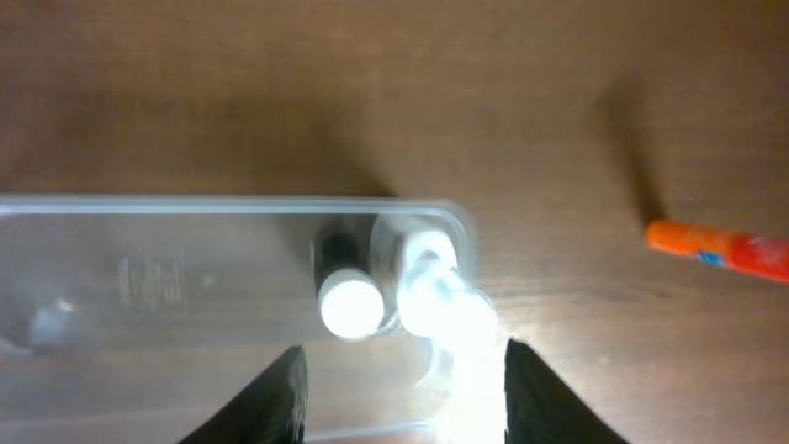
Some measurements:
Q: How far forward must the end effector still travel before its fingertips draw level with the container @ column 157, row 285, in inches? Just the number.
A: 6.7
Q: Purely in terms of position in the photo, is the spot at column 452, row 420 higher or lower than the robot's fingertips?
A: lower
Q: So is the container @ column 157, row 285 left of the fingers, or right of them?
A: left
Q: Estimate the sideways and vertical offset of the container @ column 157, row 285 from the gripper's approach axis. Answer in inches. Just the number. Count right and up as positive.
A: (-6.8, -3.6)
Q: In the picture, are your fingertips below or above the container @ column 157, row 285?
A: below
